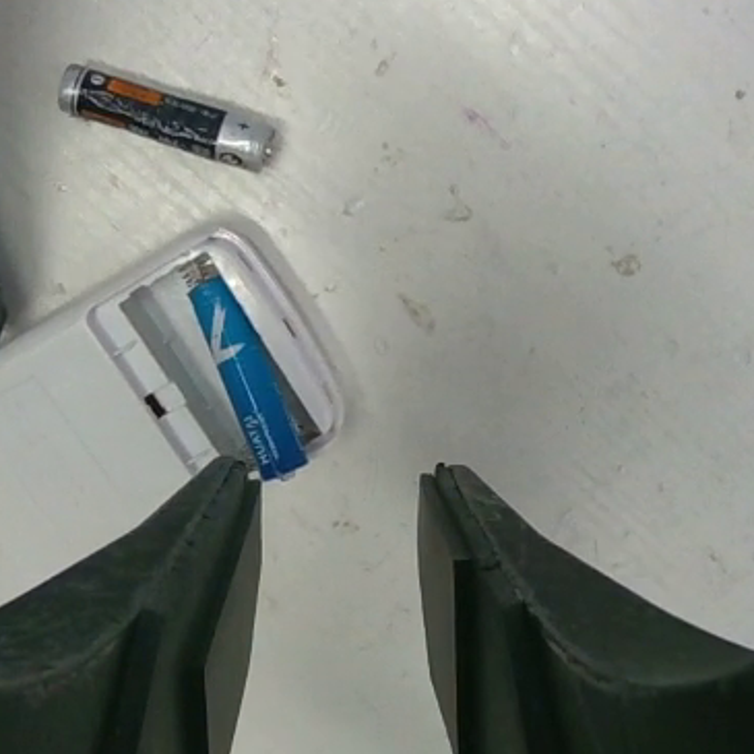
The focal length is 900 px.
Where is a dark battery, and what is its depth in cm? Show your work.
Location: (211, 129)
Edges: (60, 86), (274, 148)
Size in pixels = √((274 - 60)² + (148 - 86)²) = 223 px
Physical size ≈ 4.3 cm
Depth = focal length × physical size / size in pixels = 900 × 4.3 / 223 = 17.4 cm
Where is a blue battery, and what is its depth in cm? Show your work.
Location: (236, 346)
Edges: (201, 258), (287, 473)
Size in pixels = √((287 - 201)² + (473 - 258)²) = 232 px
Physical size ≈ 4.9 cm
Depth = focal length × physical size / size in pixels = 900 × 4.9 / 232 = 19.0 cm
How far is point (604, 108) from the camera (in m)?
0.177
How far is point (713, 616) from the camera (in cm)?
21.4
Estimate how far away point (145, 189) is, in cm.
18.9
